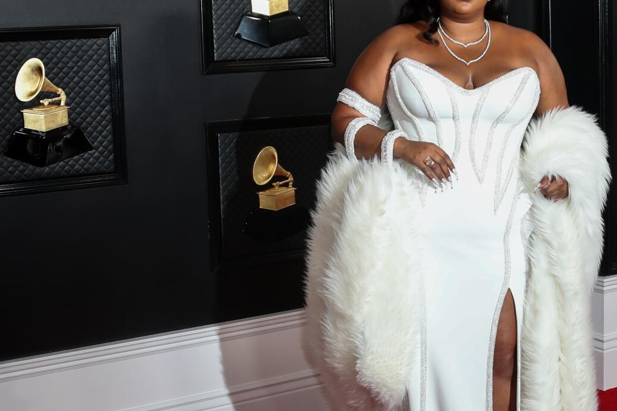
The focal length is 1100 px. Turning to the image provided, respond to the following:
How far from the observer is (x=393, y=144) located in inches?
126

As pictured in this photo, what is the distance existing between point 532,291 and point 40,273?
69.1 inches

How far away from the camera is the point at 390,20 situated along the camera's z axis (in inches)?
178

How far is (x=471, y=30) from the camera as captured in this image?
337 centimetres

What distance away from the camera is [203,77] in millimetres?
4173

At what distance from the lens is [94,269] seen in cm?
405

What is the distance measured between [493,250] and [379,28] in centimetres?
153

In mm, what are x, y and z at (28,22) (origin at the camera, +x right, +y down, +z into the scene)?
(-954, -626, 3827)

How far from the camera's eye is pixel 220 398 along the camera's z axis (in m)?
4.33

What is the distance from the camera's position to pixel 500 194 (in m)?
3.30

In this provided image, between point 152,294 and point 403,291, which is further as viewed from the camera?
point 152,294

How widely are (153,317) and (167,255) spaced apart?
241 mm

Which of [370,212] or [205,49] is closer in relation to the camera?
[370,212]

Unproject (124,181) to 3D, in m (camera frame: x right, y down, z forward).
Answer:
(-0.67, -0.09, 4.06)

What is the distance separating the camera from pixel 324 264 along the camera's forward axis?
3.39m

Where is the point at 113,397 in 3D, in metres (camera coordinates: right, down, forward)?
(-0.72, 0.71, 4.12)

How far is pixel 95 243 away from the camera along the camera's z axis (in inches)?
159

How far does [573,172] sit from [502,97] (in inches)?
12.5

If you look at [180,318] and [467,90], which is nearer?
[467,90]

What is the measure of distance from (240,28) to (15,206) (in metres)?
1.06

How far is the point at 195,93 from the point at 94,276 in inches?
30.4
